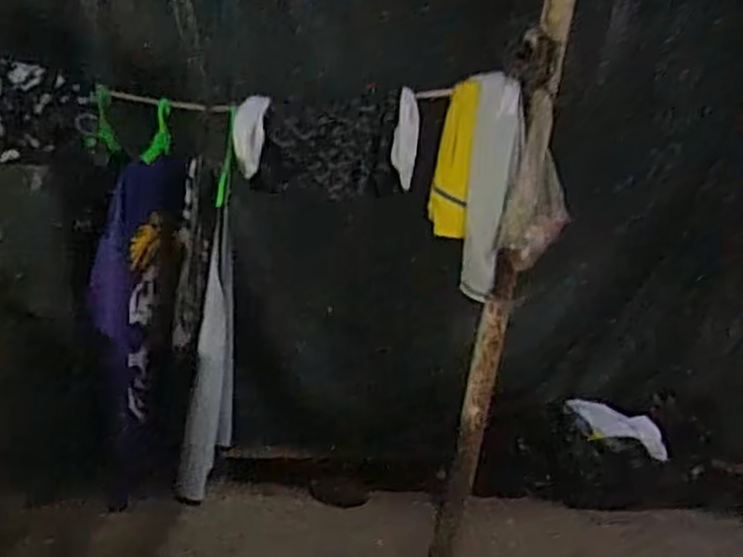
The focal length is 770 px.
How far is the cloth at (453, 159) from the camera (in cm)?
167.9
